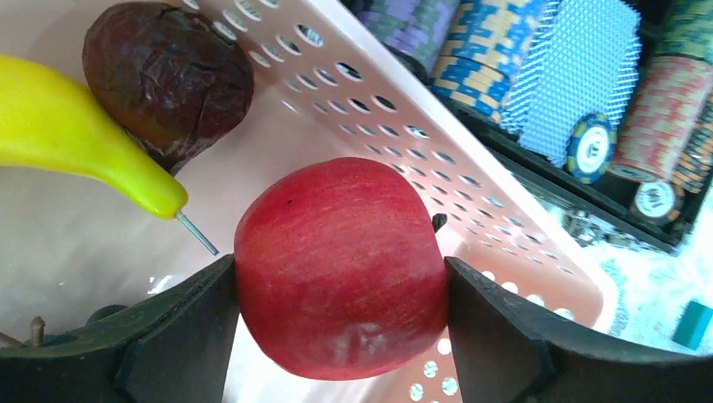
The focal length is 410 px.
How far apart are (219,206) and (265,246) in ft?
0.209

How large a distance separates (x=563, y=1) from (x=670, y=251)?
186 millimetres

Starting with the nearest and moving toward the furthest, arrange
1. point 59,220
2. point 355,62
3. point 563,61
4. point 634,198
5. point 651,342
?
1. point 355,62
2. point 59,220
3. point 563,61
4. point 634,198
5. point 651,342

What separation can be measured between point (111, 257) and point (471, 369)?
14.0 centimetres

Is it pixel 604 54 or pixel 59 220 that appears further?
pixel 604 54

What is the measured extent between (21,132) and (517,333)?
0.469 ft

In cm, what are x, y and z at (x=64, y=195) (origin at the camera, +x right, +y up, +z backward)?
(-10.8, 0.2, -14.9)

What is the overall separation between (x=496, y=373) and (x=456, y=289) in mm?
36

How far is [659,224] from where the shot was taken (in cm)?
28.9

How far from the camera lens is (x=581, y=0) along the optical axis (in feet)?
0.687

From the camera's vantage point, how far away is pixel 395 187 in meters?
0.130

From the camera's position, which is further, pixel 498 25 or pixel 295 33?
pixel 498 25

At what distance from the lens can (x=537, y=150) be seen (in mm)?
220

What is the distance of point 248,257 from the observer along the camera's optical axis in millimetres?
125

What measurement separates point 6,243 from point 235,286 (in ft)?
0.290

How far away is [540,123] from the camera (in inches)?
8.52

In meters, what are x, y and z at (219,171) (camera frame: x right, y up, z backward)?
(-0.058, 0.012, -0.173)

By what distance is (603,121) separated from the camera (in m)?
0.236

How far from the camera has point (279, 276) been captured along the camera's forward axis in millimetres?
118

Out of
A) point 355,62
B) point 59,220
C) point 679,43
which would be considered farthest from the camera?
point 679,43

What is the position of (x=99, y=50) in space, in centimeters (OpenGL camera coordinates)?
(-7.5, 4.4, -11.8)

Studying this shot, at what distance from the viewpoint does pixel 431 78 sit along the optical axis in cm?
17.7

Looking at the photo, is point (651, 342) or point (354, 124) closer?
point (354, 124)
